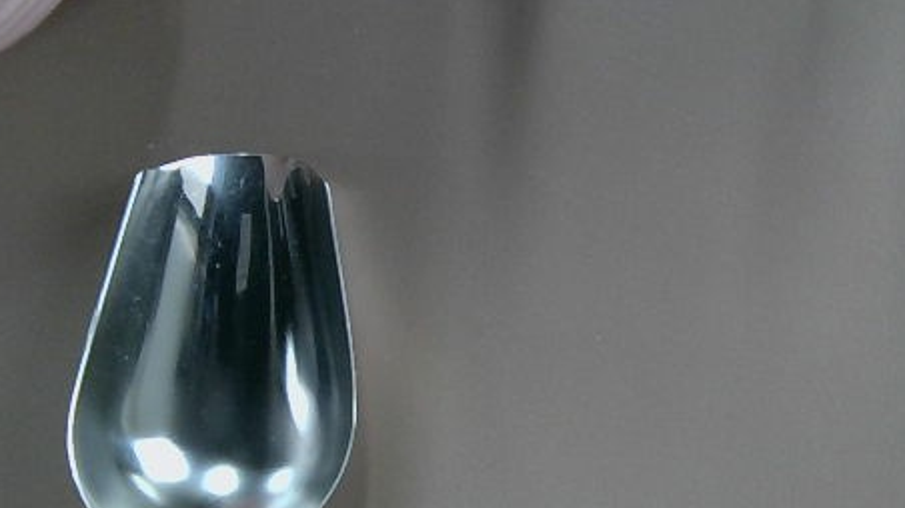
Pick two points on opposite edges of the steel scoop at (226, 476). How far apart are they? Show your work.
Real size ~ 9.1 cm
Opposite edges: (67, 437), (326, 501)
Size in pixels = sqrt((326 - 67)**2 + (501 - 437)**2) = 267 px
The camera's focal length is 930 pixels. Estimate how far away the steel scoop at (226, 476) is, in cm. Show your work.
Depth = focal length * real size / size in pixels = 930 * 9.1 / 267 = 31.7 cm
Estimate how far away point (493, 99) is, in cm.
35.5
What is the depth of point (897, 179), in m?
0.360
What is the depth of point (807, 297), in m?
0.361
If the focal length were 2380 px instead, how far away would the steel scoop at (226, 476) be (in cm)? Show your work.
Depth = focal length * real size / size in pixels = 2380 * 9.1 / 267 = 81.1 cm
